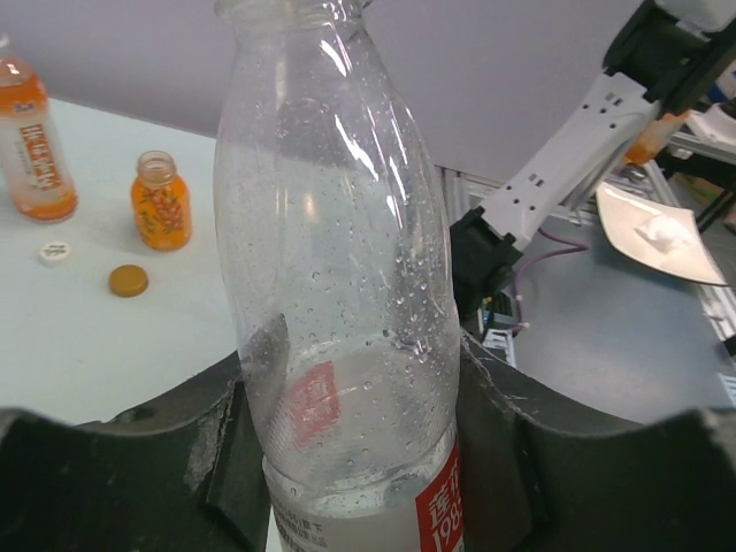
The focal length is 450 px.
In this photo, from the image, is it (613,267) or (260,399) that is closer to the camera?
(260,399)

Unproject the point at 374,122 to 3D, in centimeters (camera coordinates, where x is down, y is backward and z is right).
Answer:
(-3.2, -9.1, 0.0)

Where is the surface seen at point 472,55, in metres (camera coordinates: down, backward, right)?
(-0.334, -0.666, 0.149)

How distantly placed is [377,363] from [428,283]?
2.1 cm

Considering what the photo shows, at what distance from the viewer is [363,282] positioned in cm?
9.0

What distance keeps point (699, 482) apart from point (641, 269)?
0.85m

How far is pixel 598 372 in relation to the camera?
59.7cm

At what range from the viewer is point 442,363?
0.329ft

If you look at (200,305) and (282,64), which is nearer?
(282,64)

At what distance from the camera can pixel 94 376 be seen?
0.44 metres

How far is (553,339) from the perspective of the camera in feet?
2.01

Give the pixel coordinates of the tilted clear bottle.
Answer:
(345,288)

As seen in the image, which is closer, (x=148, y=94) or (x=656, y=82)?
(x=656, y=82)

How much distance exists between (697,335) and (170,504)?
0.83 m

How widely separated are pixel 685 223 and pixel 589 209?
0.19 m

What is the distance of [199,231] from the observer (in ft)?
1.92

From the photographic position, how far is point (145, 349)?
1.533 ft

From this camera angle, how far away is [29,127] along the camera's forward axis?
1.461ft
